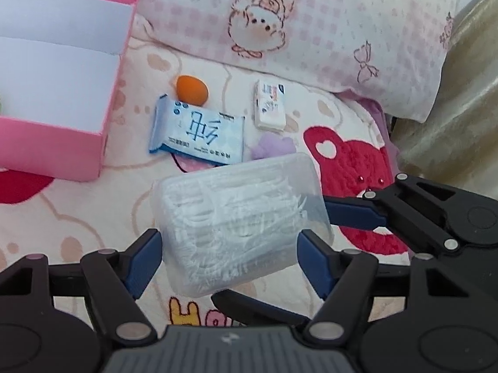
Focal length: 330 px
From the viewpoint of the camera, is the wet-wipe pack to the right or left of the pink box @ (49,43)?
right

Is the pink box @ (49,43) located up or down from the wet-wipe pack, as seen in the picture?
up

